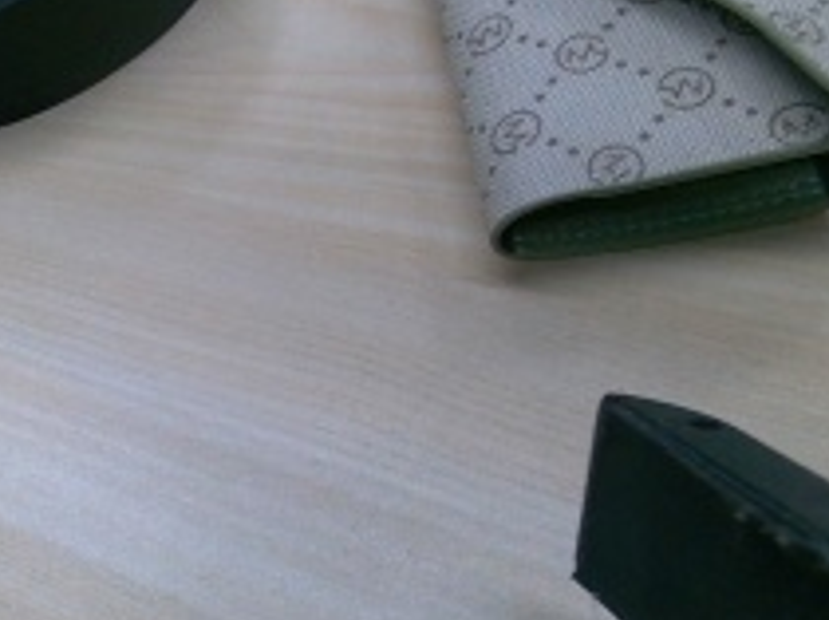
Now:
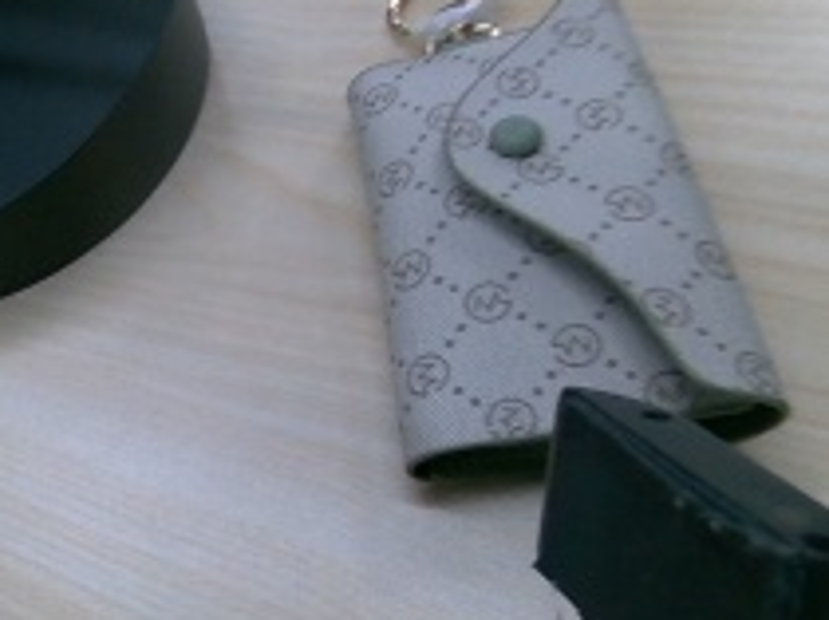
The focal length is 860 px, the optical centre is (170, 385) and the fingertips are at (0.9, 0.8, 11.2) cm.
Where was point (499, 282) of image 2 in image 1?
[593, 33]
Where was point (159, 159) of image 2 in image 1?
out of view
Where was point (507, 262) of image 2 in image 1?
[601, 14]
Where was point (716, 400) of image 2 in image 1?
out of view
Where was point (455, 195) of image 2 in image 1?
out of view
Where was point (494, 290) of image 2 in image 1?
[588, 41]
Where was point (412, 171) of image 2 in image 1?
out of view
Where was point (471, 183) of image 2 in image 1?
out of view
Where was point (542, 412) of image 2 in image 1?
[650, 161]
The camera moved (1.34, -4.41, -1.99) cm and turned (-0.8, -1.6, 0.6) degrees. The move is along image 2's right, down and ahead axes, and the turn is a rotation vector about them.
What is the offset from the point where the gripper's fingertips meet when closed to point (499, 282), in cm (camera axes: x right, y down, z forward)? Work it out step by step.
Match in image 1: (593, 33)
Lens distortion: small
With the camera's turn undone = (593, 33) rotated by (0.8, 1.6, -0.6) degrees = (622, 9)
Disparity in y = 9 - 282 = -273 px
Pixels from centre = 9 - 385 = -376 px
Depth = (focal length * move down - pixels from centre * move ahead) / disparity = (860 * (-4.41) - (-376) * (-1.99)) / (-273) = (-3792.6 - 748.24) / (-273) = -4540.84 / (-273) = 16.6 cm
Right of the camera = (x - centre x) * depth / focal length = (499 - 170) * 16.6 / 860 = 6.4 cm
Down from the camera = (y - centre y) * depth / focal length = (282 - 385) * 16.6 / 860 = -2.0 cm
From the fingertips = (right, down, depth) - fingertips = (6.4, -2.0, 16.6) - (0.9, 0.8, 11.2) = (5.5, -2.8, 5.4) cm
Is that point where the fingertips would close? no
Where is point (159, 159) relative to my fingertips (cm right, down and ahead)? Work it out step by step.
Match in image 1: out of view, so can't triangulate
Estimated depth ~ 22.6 cm
Right of the camera = (x - centre x) * depth / focal length = (159 - 170) * 22.6 / 860 = -0.3 cm
Down from the camera = (y - centre y) * depth / focal length = (159 - 385) * 22.6 / 860 = -5.9 cm
From the fingertips = (right, down, depth) - fingertips = (-0.3, -5.9, 22.6) - (0.9, 0.8, 11.2) = (-1.2, -6.7, 11.4) cm
Is that point where the fingertips would close? no
